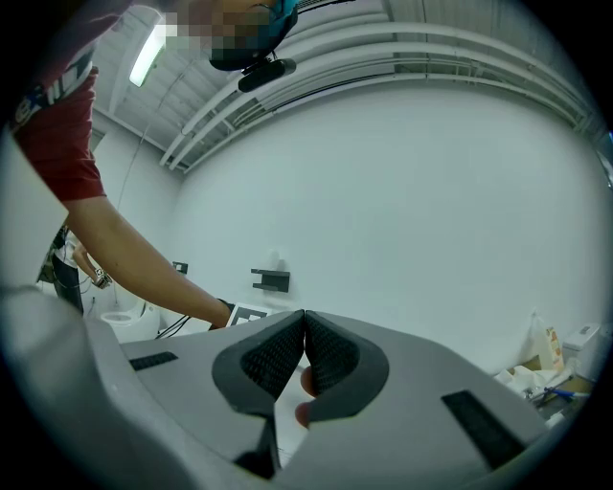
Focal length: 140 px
Range to the spot at pixel [282, 311]?
A. 287 mm
B. 618 mm
Answer: B
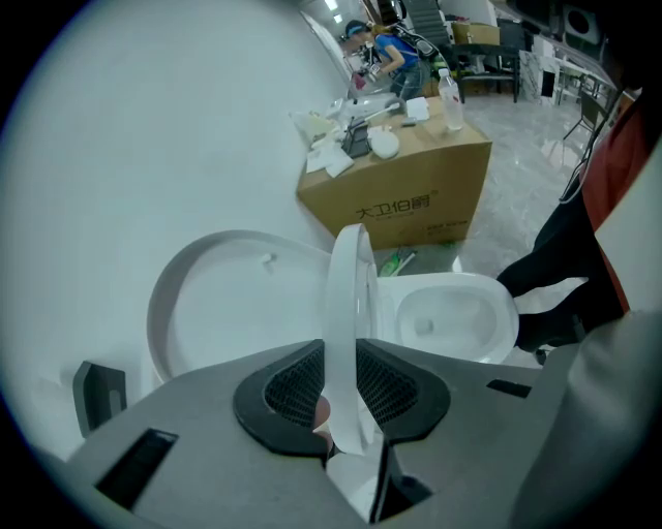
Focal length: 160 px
Range to the spot at pixel [303, 136]?
A. 747 mm
B. 1432 mm
Answer: A
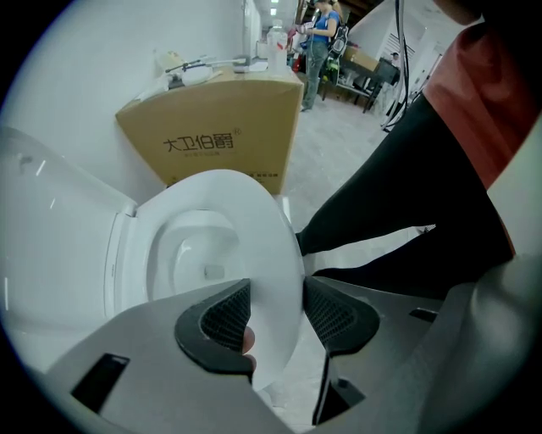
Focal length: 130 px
Range to the spot at pixel [346, 172]?
A. 924 mm
B. 1797 mm
Answer: A
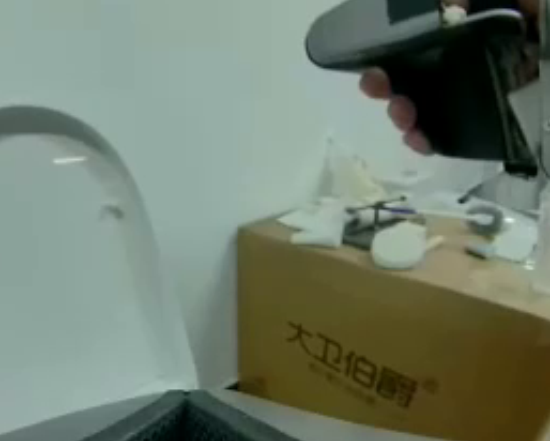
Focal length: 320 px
Range to the spot at pixel [360, 305]?
A. 644 mm
B. 2307 mm
C. 1219 mm
Answer: A
